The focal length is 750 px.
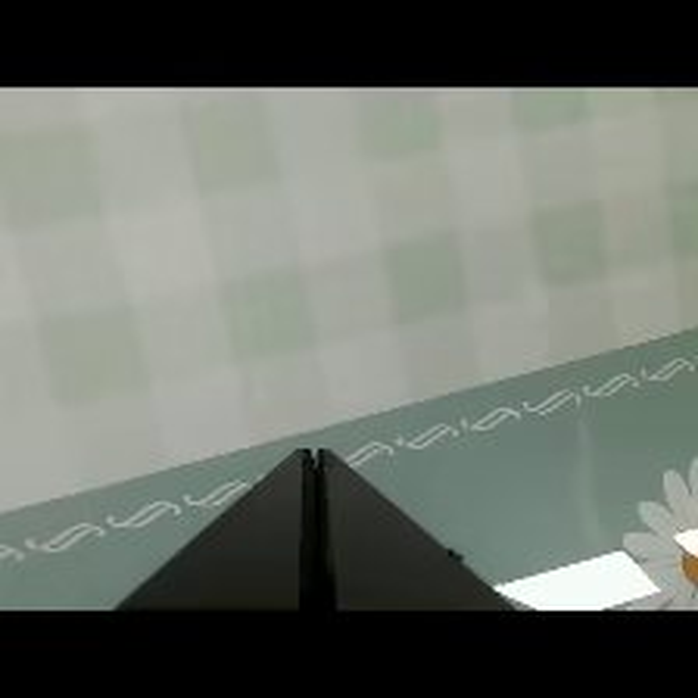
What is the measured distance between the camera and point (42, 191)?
0.327 meters

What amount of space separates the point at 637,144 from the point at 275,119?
19.2cm

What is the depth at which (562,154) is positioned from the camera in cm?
38.4

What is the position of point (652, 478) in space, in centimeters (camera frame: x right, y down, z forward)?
(18.0, 6.4, 41.1)

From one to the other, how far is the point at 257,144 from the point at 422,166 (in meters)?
0.082

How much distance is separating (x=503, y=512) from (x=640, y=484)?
8.2cm

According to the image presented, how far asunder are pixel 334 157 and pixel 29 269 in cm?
14.9

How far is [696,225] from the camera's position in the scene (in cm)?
41.1

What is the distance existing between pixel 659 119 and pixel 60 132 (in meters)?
0.299

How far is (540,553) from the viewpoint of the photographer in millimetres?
394

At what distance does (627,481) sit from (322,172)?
234mm

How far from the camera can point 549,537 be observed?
39.5 cm

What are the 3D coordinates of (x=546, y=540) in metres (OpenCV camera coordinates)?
(0.117, 0.095, 0.395)

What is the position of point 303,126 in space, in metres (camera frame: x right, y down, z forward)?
(-0.010, -0.110, 0.349)

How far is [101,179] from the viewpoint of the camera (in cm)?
33.2

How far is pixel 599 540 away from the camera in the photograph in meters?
0.402

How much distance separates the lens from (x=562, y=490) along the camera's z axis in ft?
1.324

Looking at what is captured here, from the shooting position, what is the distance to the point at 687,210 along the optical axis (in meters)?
0.408
